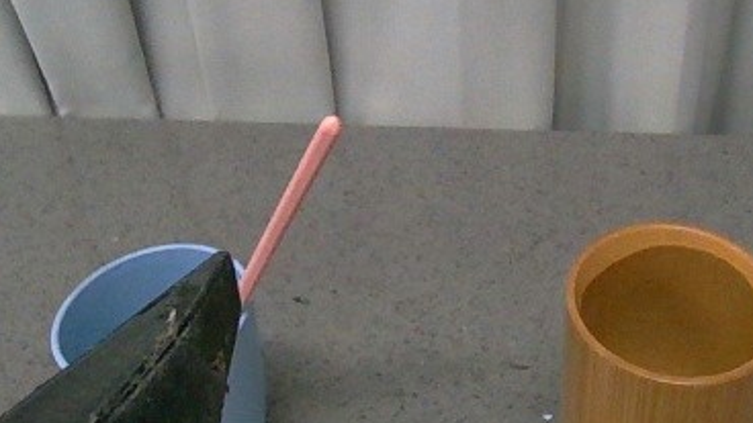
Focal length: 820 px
In the wrist camera frame, the gripper points at the holder near [668, 399] by going down.
For the arm to point straight at the blue cup near [119, 293], its up/down shift in the gripper's own frame is 188 mm down.
Compared with the jaws, the holder near [668, 399] is off to the right.
